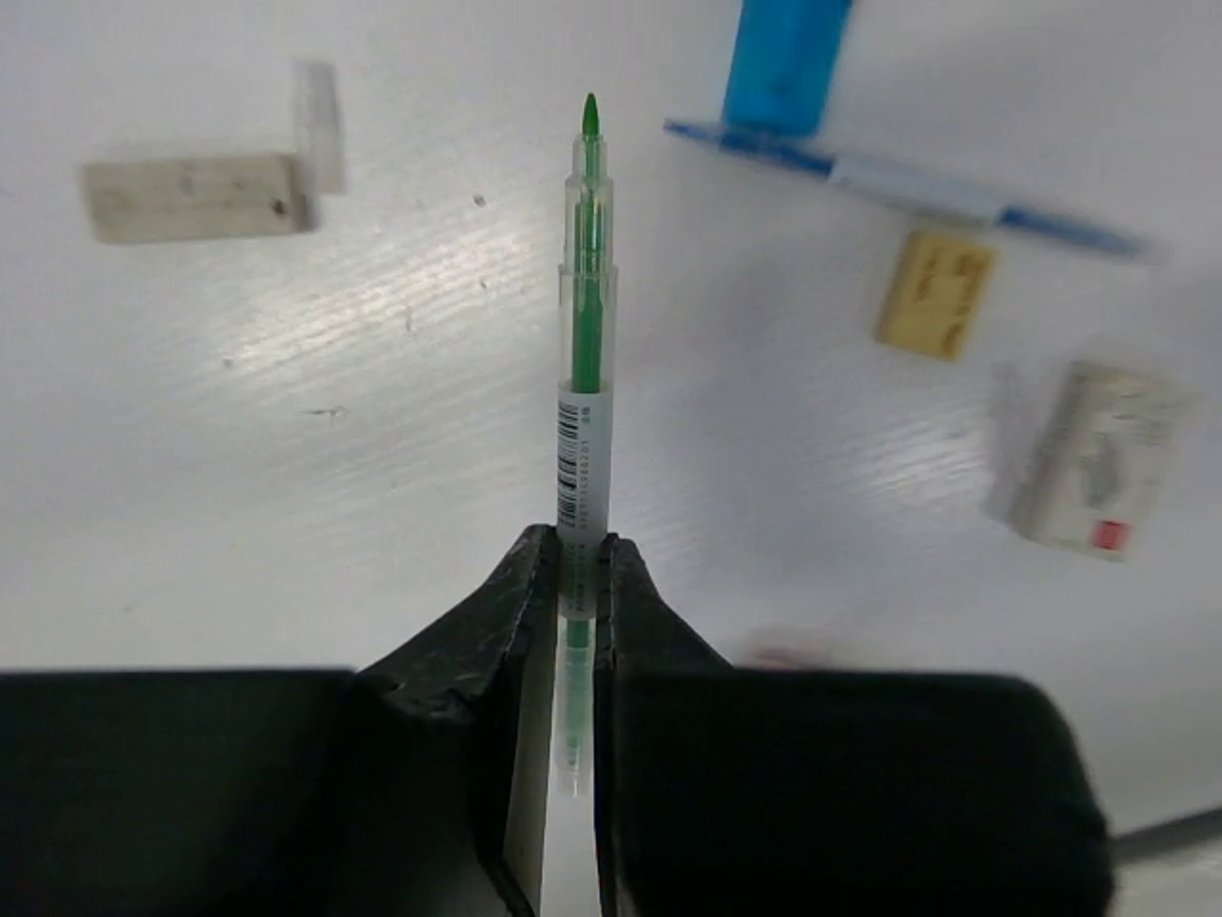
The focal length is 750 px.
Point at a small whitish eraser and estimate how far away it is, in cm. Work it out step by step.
Pixel: (222, 195)
Edge pixels: (86, 204), (299, 193)
Size in the image = sqrt((299 - 86)^2 + (204 - 193)^2) = 213 px
Real size ≈ 5.7 cm
Depth = focal length * real size / size in the image = 750 * 5.7 / 213 = 20.1 cm
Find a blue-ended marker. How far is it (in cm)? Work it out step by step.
Pixel: (902, 186)
Edge pixels: (668, 122), (1146, 254)
Size in the image = sqrt((1146 - 668)^2 + (254 - 122)^2) = 496 px
Real size ≈ 14.2 cm
Depth = focal length * real size / size in the image = 750 * 14.2 / 496 = 21.5 cm
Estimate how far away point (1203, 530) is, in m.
0.238
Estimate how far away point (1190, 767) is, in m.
0.264
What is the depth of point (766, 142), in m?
0.200
